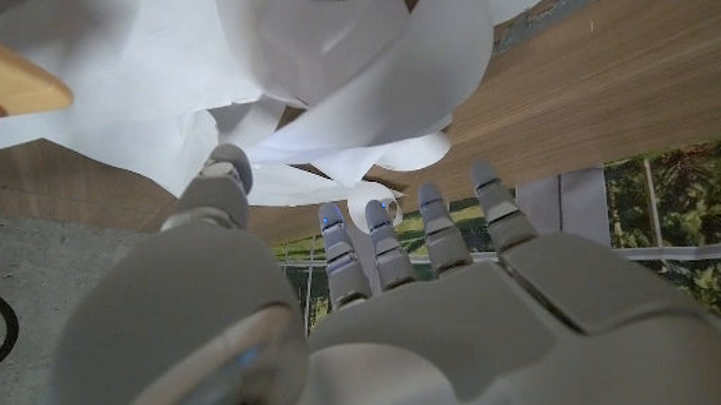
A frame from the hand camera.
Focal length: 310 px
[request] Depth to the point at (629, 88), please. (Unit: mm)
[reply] approx. 241 mm
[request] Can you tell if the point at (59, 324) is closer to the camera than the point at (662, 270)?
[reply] no
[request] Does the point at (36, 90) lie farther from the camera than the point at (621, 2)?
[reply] no
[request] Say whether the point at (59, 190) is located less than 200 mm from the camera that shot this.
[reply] no
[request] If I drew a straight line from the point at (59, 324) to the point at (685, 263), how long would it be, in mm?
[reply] approx. 1026 mm
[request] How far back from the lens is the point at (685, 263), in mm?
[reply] approx. 294 mm
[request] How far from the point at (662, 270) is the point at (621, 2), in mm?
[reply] approx. 262 mm
